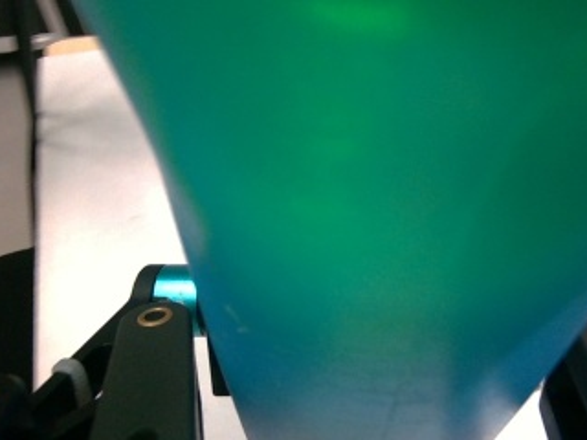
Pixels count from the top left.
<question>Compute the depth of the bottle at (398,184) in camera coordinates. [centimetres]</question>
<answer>The bottle at (398,184) sits about 4.1 centimetres away.</answer>
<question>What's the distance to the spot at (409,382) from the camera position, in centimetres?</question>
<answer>6.2 centimetres from the camera.</answer>
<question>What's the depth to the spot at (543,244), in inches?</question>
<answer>Roughly 1.8 inches from the viewpoint.</answer>
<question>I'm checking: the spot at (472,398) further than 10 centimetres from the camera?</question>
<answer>nope</answer>
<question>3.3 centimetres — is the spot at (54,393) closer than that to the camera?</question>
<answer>nope</answer>
